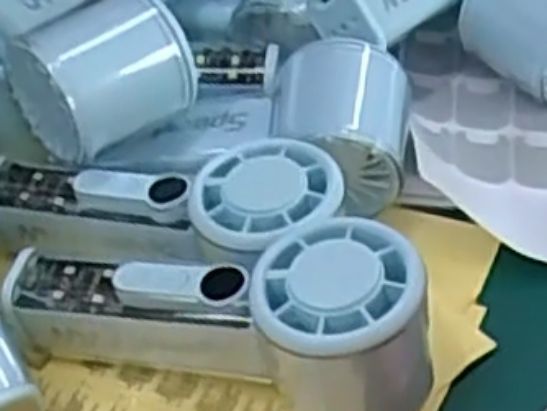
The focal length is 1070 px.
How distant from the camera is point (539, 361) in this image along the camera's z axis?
405mm

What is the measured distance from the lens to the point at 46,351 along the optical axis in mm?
408

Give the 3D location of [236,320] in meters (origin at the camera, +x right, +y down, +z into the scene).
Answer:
(-0.013, 0.039, 0.364)

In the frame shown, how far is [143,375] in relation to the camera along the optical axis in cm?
39.7

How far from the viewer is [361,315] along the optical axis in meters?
0.338

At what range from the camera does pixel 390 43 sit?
1.516ft

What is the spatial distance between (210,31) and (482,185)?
153mm

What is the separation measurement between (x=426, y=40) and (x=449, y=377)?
7.99 inches

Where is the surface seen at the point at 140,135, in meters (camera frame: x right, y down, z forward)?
(-0.056, -0.029, 0.450)

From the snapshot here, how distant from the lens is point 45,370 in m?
0.405

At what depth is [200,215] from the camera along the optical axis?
1.283 feet

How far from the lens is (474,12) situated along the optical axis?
0.499 metres

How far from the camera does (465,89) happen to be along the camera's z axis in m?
0.512

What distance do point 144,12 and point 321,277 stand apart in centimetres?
13.8

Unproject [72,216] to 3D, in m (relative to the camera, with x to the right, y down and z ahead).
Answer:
(-0.080, 0.005, 0.429)

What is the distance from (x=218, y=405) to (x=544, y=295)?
5.40 inches

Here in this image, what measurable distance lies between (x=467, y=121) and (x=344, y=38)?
7.6 centimetres
